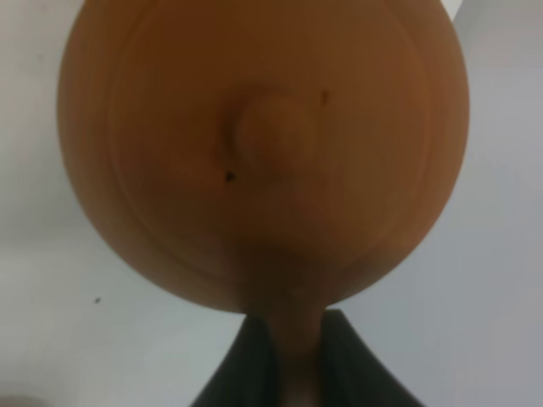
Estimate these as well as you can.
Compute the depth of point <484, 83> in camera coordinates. 0.421 m.
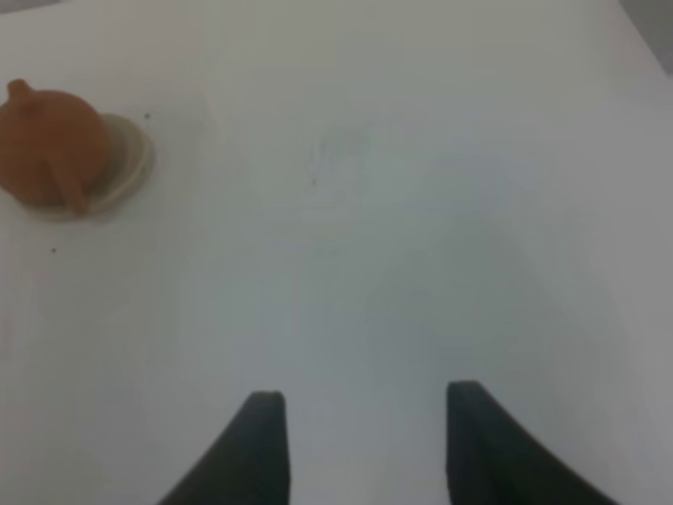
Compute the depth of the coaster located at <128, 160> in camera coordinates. 0.519 m.
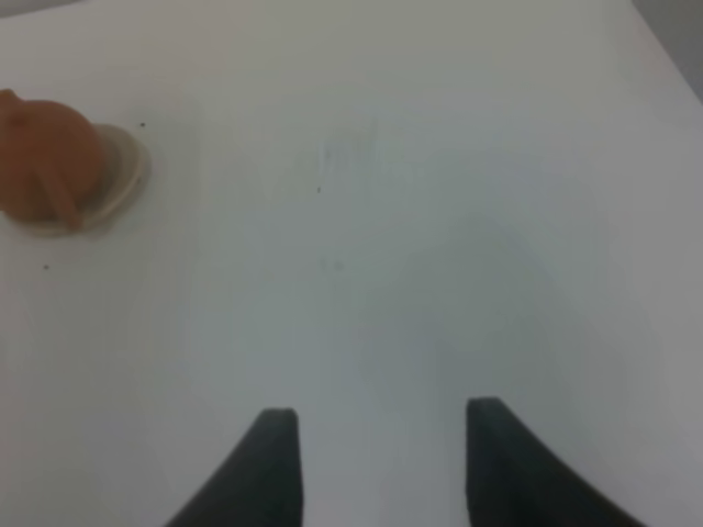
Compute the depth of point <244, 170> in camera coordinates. 0.512 m.
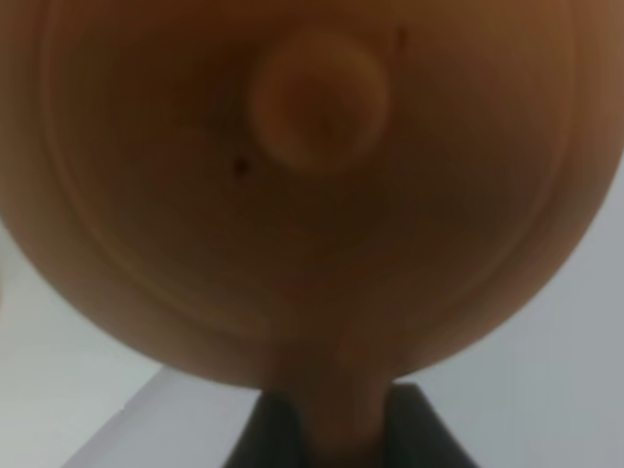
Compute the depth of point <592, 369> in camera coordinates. 0.521 m.
